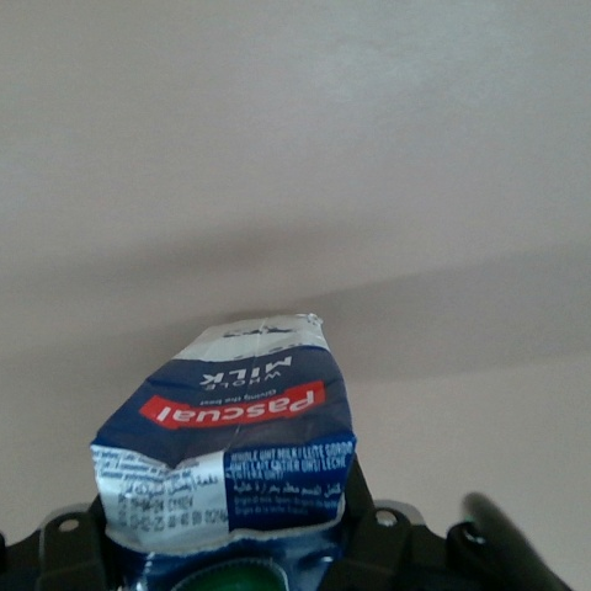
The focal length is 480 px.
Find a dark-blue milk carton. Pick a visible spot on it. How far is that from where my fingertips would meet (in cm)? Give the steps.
Where the fingertips would meet: pixel (239, 471), depth ≈ 16.4 cm
Dark-blue milk carton: pixel (223, 461), depth ≈ 9.8 cm
Forward = object depth - fingertip depth = 9.8 - 16.4 = -6.6 cm
Right of the fingertips ≈ 0.1 cm
Down from the fingertips ≈ -2.6 cm
Straight-line distance = √(forward² + right² + down²) = √((-6.6)² + 0.1² + (-2.6)²) = 7.1 cm
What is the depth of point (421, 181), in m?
0.33
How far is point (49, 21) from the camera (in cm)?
31.8
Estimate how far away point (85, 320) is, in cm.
38.2
